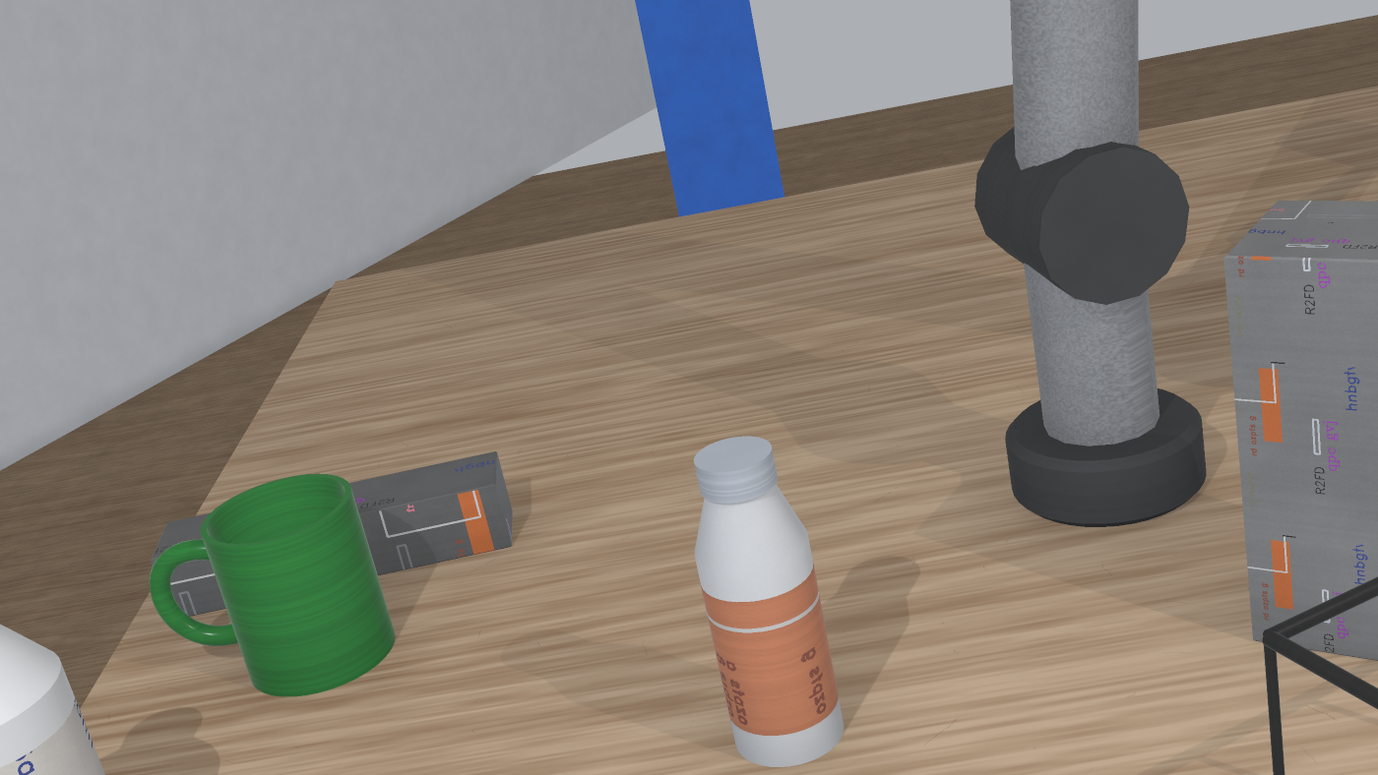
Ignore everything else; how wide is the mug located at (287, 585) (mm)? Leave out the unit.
108
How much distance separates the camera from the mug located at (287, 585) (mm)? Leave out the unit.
764
